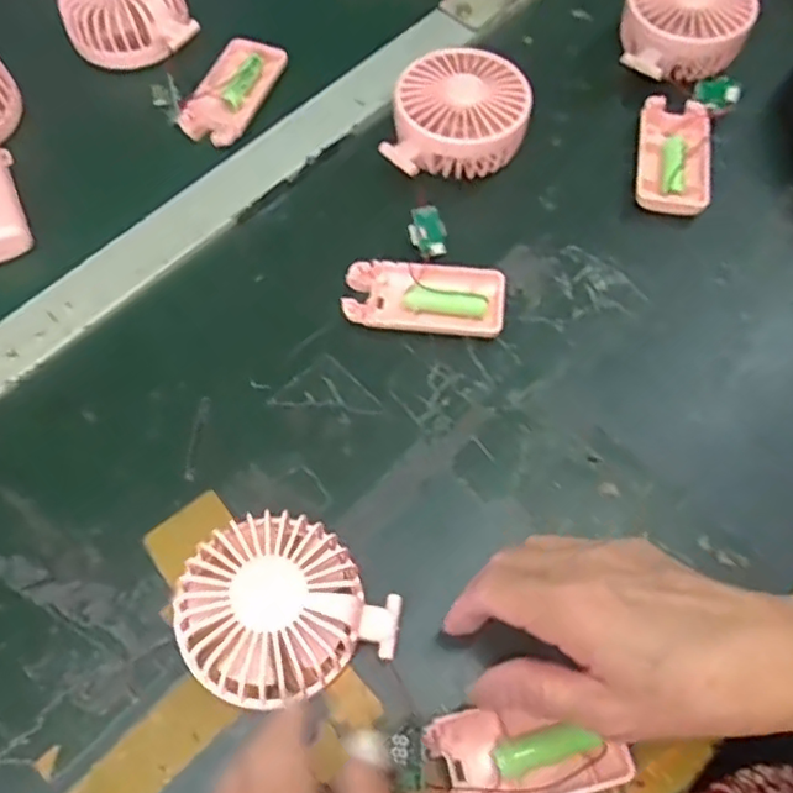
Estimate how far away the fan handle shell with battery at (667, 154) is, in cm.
49.3
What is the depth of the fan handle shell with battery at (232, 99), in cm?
52.9
